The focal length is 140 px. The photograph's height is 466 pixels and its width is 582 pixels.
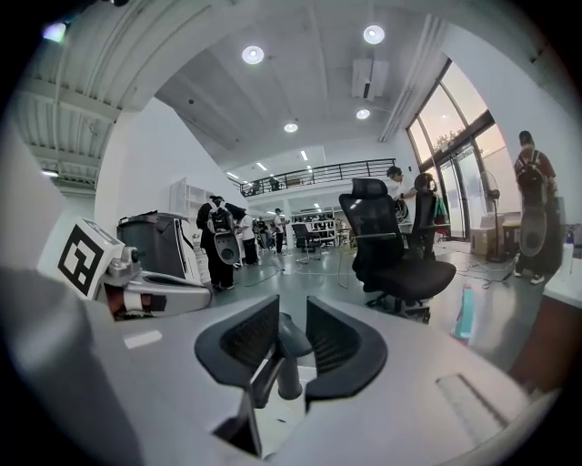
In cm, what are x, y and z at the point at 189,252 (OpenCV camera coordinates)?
(-110.0, 24.0, 122.7)

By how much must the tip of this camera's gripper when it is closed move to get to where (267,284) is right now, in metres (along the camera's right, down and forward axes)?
(-0.400, 0.788, 1.898)

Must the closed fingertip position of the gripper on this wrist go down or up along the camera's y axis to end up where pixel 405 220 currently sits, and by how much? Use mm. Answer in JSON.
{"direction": "up", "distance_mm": 173}

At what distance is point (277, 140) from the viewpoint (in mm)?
5629

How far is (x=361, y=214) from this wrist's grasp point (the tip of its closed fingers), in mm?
982

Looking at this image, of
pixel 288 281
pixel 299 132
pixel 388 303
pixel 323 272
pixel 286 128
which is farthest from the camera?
pixel 299 132

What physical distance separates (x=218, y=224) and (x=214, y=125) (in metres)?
5.856

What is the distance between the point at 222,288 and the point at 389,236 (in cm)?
220.3

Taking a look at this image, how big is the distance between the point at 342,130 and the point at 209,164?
5.288 metres

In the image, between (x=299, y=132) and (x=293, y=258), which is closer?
(x=293, y=258)

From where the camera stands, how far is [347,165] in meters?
5.391

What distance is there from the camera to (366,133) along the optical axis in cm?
476.2

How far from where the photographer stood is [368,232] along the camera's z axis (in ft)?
2.934

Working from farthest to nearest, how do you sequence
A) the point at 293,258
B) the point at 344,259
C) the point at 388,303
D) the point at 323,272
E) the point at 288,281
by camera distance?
the point at 293,258 > the point at 344,259 > the point at 323,272 > the point at 288,281 > the point at 388,303

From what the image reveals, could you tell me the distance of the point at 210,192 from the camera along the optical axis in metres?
2.813

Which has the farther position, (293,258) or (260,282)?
(293,258)

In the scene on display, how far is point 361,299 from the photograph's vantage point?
123.0cm

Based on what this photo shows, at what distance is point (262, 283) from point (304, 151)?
617.7cm

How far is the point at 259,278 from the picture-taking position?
2350mm

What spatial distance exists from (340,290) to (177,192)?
9.798 ft

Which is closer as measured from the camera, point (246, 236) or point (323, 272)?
point (323, 272)

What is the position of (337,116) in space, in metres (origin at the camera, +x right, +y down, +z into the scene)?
(1.737, -4.545, 4.414)

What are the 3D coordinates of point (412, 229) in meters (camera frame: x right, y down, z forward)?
(0.925, 0.000, 0.879)

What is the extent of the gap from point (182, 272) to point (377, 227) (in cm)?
175.4

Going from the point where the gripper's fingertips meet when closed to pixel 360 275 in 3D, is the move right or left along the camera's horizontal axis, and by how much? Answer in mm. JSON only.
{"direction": "right", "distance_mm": 428}

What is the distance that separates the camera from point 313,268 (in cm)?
267.1

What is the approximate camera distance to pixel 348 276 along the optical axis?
196.0 centimetres
